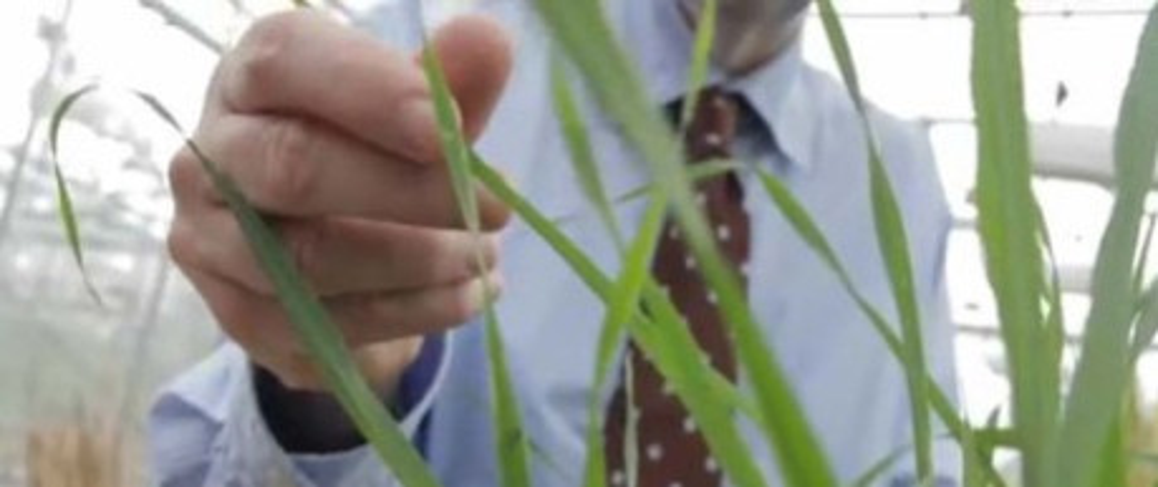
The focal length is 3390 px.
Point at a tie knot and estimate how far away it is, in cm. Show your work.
Position in the image: (712, 124)
Endpoints: (700, 160), (722, 92)
Size in pixels = √((722 − 700)² + (160 − 92)²) = 71 px
Real size ≈ 4.0 cm
Depth = focal length × real size / size in pixels = 3390 × 4.0 / 71 = 191.0 cm
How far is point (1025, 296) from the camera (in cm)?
80.7
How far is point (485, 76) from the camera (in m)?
0.94
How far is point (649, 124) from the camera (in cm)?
73.7
